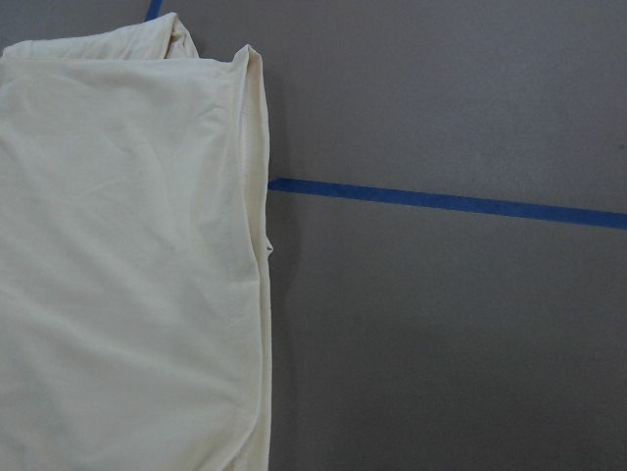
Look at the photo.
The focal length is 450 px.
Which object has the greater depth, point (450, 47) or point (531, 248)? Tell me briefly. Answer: My answer is point (450, 47).
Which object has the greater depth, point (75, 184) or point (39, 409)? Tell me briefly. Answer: My answer is point (75, 184).
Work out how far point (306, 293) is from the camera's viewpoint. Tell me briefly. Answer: Roughly 287 mm from the viewpoint.
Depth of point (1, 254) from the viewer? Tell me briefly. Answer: About 315 mm.
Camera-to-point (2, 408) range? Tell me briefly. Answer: The camera is 282 mm from point (2, 408).
